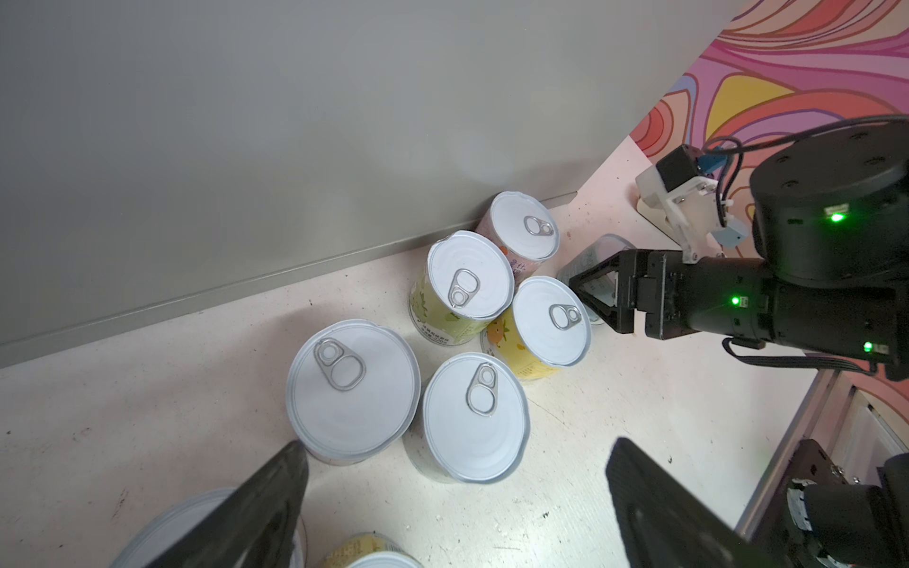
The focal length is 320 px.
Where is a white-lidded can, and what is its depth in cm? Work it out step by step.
Position in the image: (516, 223)
Edge pixels: (494, 198), (544, 261)
Span in the image = √((544 − 494)² + (261 − 198)²) = 80 px
Real span ≈ 7.2 cm
Distance from the camera = focal length × real span / span in the image = 320 × 7.2 / 80 = 28.8 cm
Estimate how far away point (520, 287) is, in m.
0.262
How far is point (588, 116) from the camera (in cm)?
28.0
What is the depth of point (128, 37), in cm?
9.9
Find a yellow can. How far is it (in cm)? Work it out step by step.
Position in the image: (538, 336)
Edge pixels: (510, 306), (579, 361)
Span in the image = √((579 − 510)² + (361 − 306)²) = 88 px
Real span ≈ 6.9 cm
Distance from the camera = focal length × real span / span in the image = 320 × 6.9 / 88 = 25.1 cm
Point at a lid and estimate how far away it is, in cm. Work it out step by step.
Position in the image: (355, 387)
Edge pixels: (287, 385), (419, 394)
Span in the image = √((419 − 287)² + (394 − 385)²) = 132 px
Real span ≈ 7.4 cm
Distance from the camera = focal length × real span / span in the image = 320 × 7.4 / 132 = 17.9 cm
